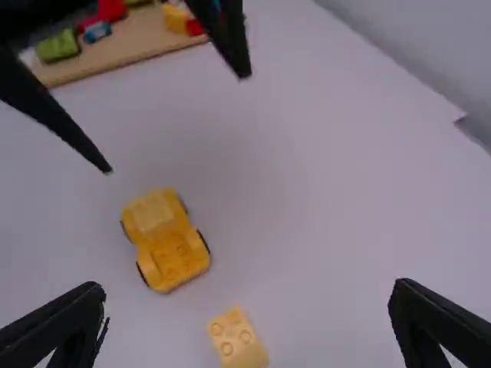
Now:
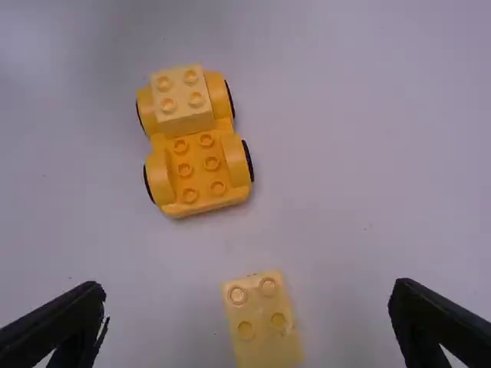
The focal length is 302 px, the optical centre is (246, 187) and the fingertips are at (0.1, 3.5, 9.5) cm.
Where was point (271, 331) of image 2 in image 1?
[242, 344]
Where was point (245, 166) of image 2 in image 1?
[202, 246]
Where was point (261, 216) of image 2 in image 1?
[221, 276]
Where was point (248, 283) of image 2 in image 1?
[221, 319]
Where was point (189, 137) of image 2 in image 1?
[162, 237]
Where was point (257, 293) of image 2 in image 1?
[228, 323]
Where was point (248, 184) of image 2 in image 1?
[208, 257]
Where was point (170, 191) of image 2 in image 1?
[158, 273]
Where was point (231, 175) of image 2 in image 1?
[195, 254]
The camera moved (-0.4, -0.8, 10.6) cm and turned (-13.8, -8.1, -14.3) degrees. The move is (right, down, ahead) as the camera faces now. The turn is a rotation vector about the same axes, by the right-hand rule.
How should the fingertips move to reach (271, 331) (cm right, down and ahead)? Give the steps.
Same point in image 1: (242, 344)
Lens distortion: small
Without the rotation = (242, 344) rotated by (13.8, 8.1, 14.3) degrees = (256, 261)
Parallax in y = 261 - 331 = -70 px
Pixels from centre = 261 - 187 = 74 px
Depth = (focal length * move down - pixels from centre * move ahead) / parallax = (302 * (-0.8) - 74 * 10.6) / (-70) = (-241.6 - 784.4) / (-70) = -1026 / (-70) = 14.7 cm
Right of the camera = (x - centre x) * depth / focal length = (271 - 246) * 14.7 / 302 = 1.2 cm
Down from the camera = (y - centre y) * depth / focal length = (331 - 187) * 14.7 / 302 = 7.0 cm
Offset = (right, down, depth) - fingertips = (1.2, 7.0, 14.7) - (0.1, 3.5, 9.5) = (1.1, 3.5, 5.2) cm
Between the fingers? no
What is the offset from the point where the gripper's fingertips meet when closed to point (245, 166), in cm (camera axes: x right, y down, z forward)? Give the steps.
Same point in image 1: (202, 246)
Lens distortion: small
Without the rotation = (202, 246) rotated by (13.8, 8.1, 14.3) degrees = (241, 166)
Parallax in x = 241 - 245 = -4 px, too small to triangulate
Depth ~ 16.9 cm
Right of the camera = (x - centre x) * depth / focal length = (245 - 246) * 16.9 / 302 = -0.1 cm
Down from the camera = (y - centre y) * depth / focal length = (166 - 187) * 16.9 / 302 = -1.2 cm
Offset = (right, down, depth) - fingertips = (-0.1, -1.2, 16.9) - (0.1, 3.5, 9.5) = (-0.2, -4.7, 7.4) cm
Between the fingers? no
